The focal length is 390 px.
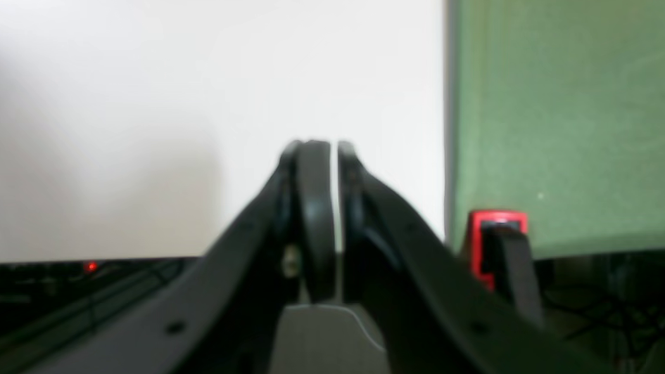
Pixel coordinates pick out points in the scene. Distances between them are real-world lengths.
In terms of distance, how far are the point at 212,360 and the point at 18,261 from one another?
0.228 m

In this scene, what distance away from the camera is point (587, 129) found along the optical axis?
0.713 ft

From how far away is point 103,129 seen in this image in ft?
0.709

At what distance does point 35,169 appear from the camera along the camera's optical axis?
0.710 ft

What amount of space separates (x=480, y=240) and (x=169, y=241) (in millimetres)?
174

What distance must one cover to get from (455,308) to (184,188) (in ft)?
0.615

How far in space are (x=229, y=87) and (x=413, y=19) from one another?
0.109 meters

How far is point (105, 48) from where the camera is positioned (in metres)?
0.216

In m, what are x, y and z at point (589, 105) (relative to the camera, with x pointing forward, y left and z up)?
(0.217, -0.144, 0.046)

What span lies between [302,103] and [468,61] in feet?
0.310

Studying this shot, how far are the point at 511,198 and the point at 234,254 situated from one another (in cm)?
18.6

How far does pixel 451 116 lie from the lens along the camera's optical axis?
21.6 centimetres

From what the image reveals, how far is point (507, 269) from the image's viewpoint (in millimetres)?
192

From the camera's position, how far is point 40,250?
218mm

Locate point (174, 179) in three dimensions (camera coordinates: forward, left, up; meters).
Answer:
(0.216, 0.088, 0.004)

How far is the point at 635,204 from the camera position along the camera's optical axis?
21.9cm

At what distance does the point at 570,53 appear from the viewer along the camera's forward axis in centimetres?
21.6

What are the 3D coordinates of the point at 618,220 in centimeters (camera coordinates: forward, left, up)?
(21.9, -16.4, -1.9)
